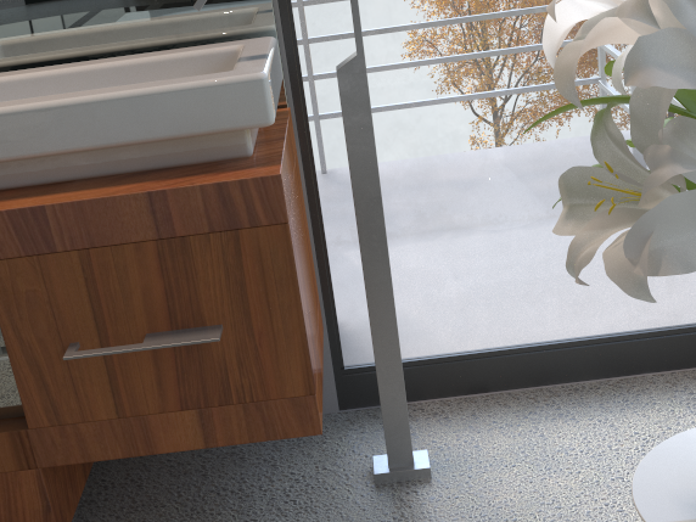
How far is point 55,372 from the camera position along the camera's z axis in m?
1.84

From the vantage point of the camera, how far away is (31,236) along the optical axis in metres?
1.74

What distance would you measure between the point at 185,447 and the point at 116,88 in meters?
0.63

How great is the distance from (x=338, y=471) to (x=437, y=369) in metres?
0.35

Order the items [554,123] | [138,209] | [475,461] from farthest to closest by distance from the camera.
[554,123], [475,461], [138,209]

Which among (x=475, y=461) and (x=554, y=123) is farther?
(x=554, y=123)

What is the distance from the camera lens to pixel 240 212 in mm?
1736

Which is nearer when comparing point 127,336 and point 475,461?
point 127,336

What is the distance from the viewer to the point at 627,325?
6861mm

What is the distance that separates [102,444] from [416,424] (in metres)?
0.73

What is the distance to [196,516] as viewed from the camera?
2.10 m

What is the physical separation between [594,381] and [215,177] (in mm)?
1082

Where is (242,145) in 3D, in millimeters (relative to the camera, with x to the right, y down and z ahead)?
(-176, -192, 1807)

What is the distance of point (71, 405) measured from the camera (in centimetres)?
186

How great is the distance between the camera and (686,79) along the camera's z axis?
0.88 m

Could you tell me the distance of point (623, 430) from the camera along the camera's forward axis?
2198 millimetres

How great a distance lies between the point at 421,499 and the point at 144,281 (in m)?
0.70

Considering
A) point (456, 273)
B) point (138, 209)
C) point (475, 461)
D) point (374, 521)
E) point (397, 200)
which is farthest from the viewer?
point (397, 200)

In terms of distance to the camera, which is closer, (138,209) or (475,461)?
(138,209)

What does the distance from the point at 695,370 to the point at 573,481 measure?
508 millimetres

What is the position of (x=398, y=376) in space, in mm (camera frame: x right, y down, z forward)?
(96, 221, 2056)

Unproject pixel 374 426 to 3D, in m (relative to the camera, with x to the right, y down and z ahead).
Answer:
(0.06, 0.36, 2.34)

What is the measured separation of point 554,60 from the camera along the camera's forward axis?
1.10 m
